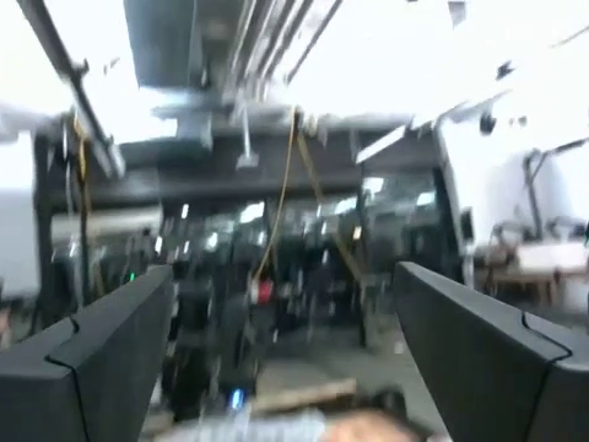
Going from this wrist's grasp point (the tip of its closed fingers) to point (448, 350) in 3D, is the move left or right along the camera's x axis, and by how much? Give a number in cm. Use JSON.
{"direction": "right", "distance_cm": 3.2}

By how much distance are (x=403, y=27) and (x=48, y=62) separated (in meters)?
2.577

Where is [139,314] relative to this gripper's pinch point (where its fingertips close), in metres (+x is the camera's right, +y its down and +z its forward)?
(-0.032, 0.001, -0.031)

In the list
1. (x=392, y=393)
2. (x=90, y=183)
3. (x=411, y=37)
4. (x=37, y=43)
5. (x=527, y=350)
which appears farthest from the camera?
(x=90, y=183)

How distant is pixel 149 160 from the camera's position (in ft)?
13.610

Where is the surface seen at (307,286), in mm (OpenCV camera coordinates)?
(135, 733, 4518)

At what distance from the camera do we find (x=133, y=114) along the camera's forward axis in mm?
3595

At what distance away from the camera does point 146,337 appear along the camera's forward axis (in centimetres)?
8.3

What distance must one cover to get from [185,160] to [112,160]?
78.0 centimetres

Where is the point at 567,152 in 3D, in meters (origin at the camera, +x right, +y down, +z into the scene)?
(2.417, -0.606, 3.768)

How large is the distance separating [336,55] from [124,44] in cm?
165.8

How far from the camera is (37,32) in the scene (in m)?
2.343

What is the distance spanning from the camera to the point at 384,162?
15.564 feet

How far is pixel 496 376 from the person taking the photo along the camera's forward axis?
0.239ft

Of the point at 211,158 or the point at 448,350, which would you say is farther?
the point at 211,158

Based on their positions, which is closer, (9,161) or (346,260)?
(9,161)

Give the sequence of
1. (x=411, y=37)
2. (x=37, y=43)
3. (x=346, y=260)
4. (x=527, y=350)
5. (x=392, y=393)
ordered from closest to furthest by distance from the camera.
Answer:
(x=527, y=350) → (x=392, y=393) → (x=37, y=43) → (x=411, y=37) → (x=346, y=260)

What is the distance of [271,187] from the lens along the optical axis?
4.502m

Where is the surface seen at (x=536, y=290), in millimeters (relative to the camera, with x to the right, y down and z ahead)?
(1838, 529, 3216)

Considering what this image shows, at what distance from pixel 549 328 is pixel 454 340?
0.056 feet

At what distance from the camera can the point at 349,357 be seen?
4.334 m

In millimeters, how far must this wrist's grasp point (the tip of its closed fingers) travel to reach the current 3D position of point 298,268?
4429

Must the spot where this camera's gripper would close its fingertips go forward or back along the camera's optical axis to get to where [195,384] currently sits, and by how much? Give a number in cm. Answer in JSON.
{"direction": "forward", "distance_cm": 59.7}

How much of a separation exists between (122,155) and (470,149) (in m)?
3.673

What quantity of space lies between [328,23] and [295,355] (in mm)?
3269

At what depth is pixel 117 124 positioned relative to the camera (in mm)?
3665
